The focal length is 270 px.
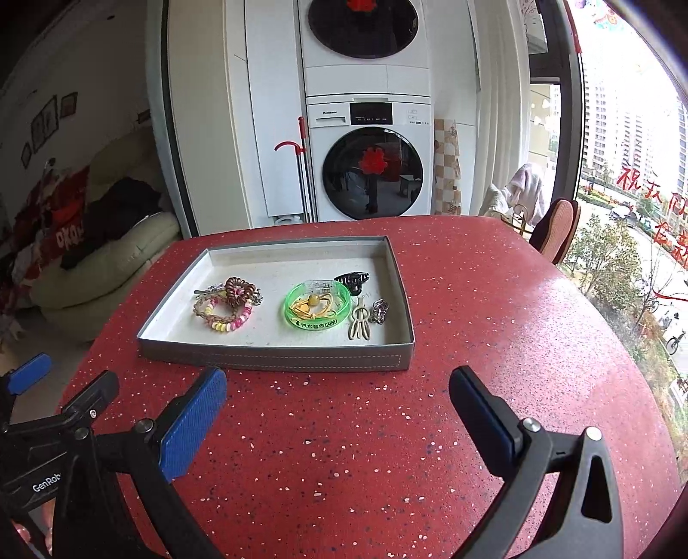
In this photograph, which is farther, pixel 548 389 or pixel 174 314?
pixel 174 314

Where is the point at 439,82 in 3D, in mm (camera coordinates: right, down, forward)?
(548, -1126, 991)

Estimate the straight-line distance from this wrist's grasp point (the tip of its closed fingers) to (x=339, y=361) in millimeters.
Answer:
96

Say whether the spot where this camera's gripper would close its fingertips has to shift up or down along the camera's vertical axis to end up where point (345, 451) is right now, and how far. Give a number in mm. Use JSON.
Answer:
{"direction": "down", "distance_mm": 82}

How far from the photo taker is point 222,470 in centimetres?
15.8

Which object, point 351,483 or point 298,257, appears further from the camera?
point 298,257

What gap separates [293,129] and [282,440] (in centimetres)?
127.5

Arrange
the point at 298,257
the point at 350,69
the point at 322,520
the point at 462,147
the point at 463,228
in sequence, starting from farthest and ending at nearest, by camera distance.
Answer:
1. the point at 462,147
2. the point at 350,69
3. the point at 463,228
4. the point at 298,257
5. the point at 322,520

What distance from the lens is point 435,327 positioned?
0.271m

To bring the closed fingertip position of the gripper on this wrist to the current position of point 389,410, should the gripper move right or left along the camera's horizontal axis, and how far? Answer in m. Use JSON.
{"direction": "right", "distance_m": 0.042}

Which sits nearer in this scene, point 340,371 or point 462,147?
point 340,371

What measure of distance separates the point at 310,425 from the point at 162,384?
16.7cm

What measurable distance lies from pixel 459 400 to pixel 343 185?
126.9 centimetres

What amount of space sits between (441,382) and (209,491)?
216mm

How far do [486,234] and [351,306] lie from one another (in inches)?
13.43

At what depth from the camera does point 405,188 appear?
1.228 meters

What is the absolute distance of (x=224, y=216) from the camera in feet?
3.345

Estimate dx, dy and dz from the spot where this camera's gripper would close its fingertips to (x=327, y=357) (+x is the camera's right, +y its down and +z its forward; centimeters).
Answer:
(-0.9, 1.7, 9.0)

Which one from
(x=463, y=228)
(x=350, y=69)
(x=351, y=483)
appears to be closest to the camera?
(x=351, y=483)

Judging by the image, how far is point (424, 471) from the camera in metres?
0.152

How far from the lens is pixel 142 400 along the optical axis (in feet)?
0.676

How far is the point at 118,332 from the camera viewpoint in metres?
0.296

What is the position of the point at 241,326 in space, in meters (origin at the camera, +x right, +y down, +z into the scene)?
(-0.109, 0.037, 0.288)

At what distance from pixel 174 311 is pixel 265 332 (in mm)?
143

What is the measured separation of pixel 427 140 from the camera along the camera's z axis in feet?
3.533

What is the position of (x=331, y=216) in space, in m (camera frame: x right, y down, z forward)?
(-0.026, -0.399, 1.322)

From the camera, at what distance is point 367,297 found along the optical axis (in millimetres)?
313
